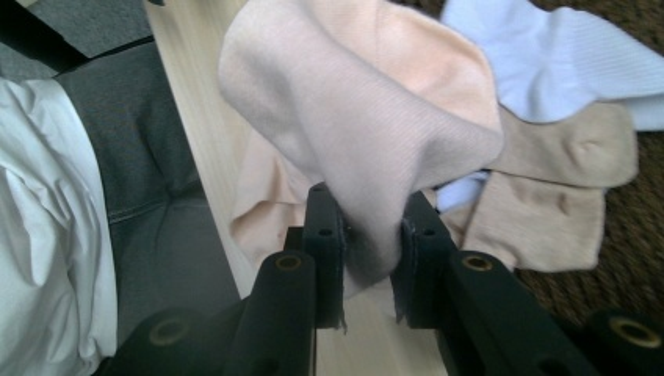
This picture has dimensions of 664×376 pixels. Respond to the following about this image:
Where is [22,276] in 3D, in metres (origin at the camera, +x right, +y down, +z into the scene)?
(-0.280, 0.080, 0.307)

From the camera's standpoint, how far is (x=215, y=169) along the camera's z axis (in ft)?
0.977

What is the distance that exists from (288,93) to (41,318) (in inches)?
15.55

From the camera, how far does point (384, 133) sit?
0.083 meters

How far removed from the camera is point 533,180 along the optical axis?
242 millimetres

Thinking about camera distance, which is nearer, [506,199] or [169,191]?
[506,199]

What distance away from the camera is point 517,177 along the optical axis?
9.65 inches

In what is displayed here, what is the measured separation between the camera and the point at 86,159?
1.208 ft

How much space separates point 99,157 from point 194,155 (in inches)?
6.08

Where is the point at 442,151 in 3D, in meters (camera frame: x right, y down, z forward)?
(0.029, -0.010, 0.088)

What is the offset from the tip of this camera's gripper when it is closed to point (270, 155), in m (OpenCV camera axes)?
(-0.061, -0.036, 0.179)

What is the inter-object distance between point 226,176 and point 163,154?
154 mm

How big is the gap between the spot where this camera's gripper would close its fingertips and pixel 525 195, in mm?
187

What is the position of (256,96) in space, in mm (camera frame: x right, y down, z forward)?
(-21, -26, 97)

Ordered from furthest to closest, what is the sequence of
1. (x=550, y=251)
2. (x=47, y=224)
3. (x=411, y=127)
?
(x=47, y=224), (x=550, y=251), (x=411, y=127)

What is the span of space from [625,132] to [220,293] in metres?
0.389

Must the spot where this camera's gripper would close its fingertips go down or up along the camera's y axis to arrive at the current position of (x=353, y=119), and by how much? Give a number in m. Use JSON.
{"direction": "up", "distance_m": 0.026}

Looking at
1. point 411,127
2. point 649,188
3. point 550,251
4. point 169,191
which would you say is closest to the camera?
point 411,127

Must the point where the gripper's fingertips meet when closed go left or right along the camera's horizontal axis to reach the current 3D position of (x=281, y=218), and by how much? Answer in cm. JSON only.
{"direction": "left", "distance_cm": 5.1}

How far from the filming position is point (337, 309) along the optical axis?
8.1 centimetres

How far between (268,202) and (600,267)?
0.868 ft

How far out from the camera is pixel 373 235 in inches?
3.65

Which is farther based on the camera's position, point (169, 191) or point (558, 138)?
point (169, 191)

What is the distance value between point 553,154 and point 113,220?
42.4 cm

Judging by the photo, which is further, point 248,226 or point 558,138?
point 248,226

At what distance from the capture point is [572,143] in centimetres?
23.0

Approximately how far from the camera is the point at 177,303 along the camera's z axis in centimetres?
37.8
